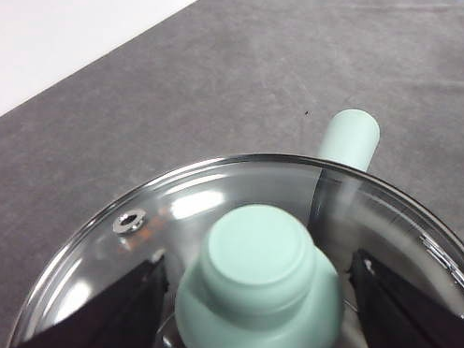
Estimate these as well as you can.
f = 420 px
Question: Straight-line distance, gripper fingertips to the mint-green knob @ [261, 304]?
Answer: About 0.8 inches straight-line.

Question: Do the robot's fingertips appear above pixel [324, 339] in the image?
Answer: Yes.

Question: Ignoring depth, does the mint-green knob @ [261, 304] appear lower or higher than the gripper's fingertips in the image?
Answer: The mint-green knob @ [261, 304] is lower in the image.

